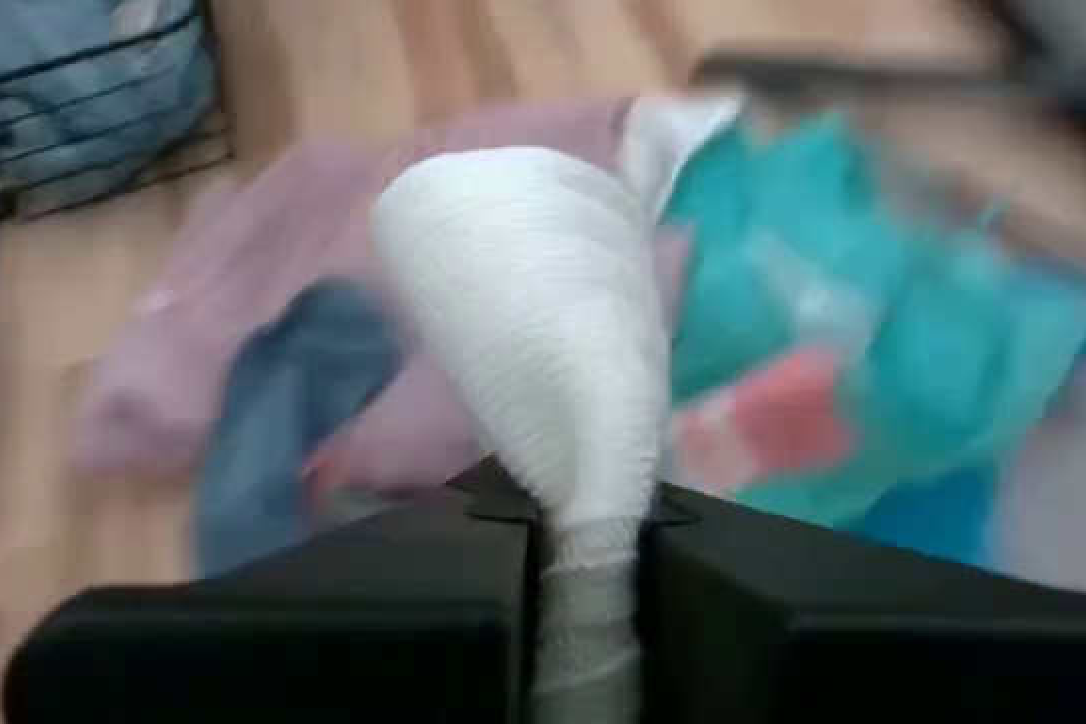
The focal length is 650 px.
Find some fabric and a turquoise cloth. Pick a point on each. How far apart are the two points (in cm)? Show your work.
Fabric: pixel (314, 363), depth ~ 30.7 cm
Turquoise cloth: pixel (972, 324), depth ~ 28.9 cm
Difference in the image plane ~ 29.9 cm
Depth difference = 30.7 - 28.9 = 1.8 cm
Total distance = sqrt(difference in the image plane**2 + depth difference**2) = sqrt(29.9**2 + 1.8**2) = 30.0 cm
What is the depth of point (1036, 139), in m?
0.414
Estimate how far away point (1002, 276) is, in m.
0.325
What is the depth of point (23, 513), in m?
0.385
